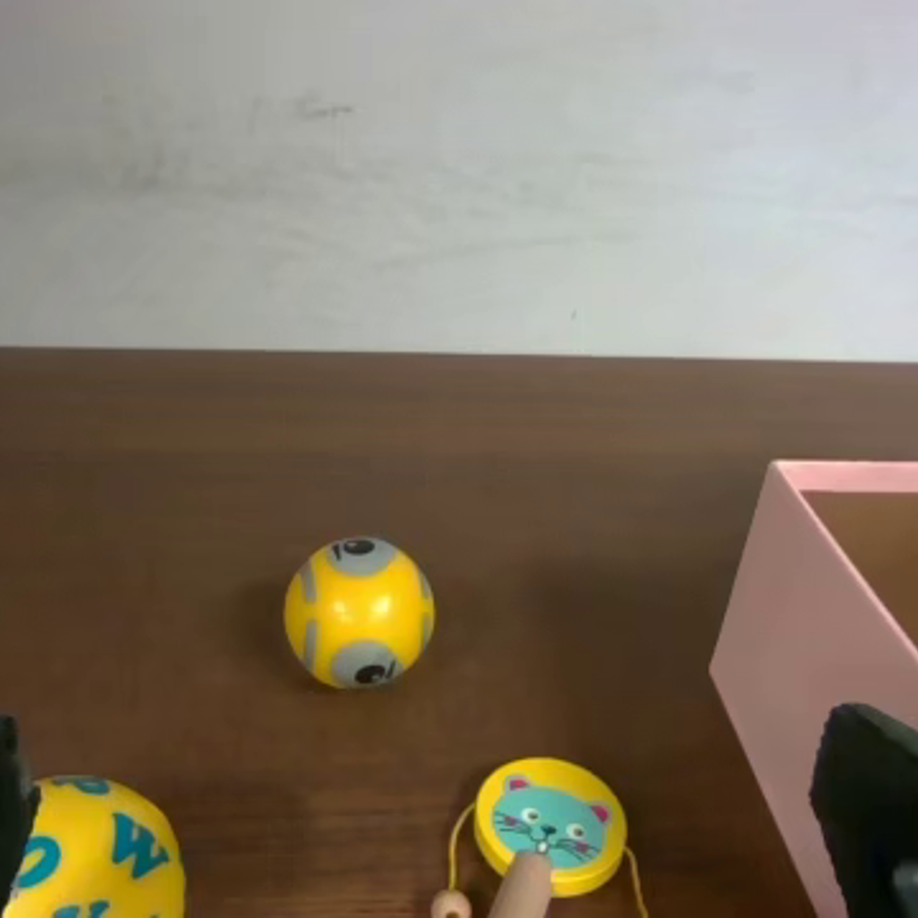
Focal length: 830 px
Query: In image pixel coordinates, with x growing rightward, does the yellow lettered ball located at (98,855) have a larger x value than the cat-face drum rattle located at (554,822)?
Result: no
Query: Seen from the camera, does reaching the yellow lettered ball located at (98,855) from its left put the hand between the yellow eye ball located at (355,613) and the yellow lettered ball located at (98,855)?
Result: no
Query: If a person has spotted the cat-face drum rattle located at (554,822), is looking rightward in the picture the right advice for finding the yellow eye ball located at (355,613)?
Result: no
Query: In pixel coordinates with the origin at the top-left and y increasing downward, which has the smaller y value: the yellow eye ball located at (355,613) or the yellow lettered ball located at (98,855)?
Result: the yellow eye ball
